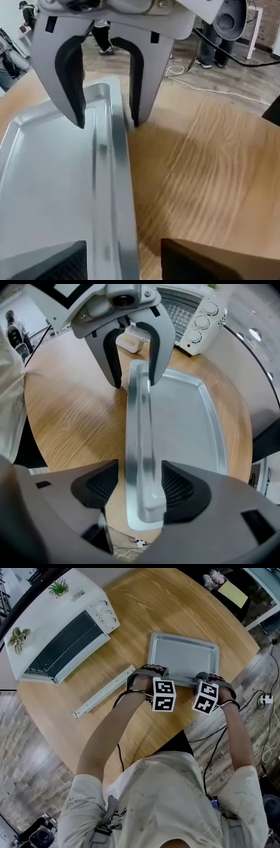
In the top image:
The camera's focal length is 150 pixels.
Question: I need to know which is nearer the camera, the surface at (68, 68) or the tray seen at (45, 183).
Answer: the surface at (68, 68)

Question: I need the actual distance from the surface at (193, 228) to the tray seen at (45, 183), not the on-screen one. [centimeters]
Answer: 15.9 cm

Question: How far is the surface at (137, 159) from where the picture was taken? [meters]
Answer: 0.142 m

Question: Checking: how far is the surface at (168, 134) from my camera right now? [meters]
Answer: 0.155 m

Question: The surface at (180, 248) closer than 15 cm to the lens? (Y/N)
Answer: Y

